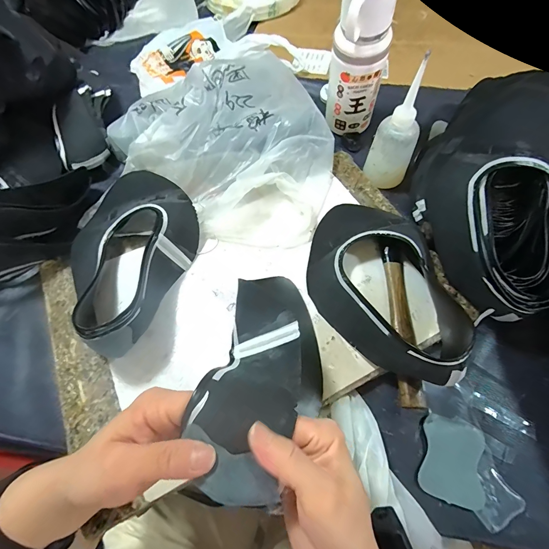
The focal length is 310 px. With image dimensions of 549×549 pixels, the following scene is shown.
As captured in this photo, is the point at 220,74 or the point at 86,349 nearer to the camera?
the point at 86,349

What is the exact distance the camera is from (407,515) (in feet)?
0.930

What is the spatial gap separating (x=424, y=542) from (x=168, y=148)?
54.2 centimetres

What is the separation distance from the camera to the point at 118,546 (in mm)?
402

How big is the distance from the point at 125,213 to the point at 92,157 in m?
0.168

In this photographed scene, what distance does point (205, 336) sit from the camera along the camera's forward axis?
372 mm

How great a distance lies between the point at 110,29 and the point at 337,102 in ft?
2.095

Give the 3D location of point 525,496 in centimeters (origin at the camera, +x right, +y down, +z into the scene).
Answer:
(24.4, 21.6, 30.3)

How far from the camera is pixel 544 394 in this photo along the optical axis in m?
0.349

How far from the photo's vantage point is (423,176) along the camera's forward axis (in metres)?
0.434

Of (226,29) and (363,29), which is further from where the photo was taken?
(226,29)

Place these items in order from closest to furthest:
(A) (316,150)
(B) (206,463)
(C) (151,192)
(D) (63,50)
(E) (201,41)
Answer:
(B) (206,463) < (C) (151,192) < (A) (316,150) < (D) (63,50) < (E) (201,41)

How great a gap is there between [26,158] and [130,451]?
0.488 metres

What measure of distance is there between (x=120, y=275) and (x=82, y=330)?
0.134 m

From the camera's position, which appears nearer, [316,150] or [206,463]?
[206,463]

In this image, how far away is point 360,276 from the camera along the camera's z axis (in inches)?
16.09

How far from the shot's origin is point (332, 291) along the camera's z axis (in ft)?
1.252

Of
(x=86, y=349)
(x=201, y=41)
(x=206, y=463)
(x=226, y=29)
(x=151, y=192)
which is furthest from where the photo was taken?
(x=226, y=29)

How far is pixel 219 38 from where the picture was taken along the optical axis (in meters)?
0.670

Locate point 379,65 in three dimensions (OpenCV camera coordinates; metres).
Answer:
(0.147, -0.292, 0.437)

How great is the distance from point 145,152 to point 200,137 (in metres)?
0.083

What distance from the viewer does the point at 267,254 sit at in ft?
1.402

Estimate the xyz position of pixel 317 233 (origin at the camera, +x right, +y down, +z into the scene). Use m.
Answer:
(0.060, -0.058, 0.437)
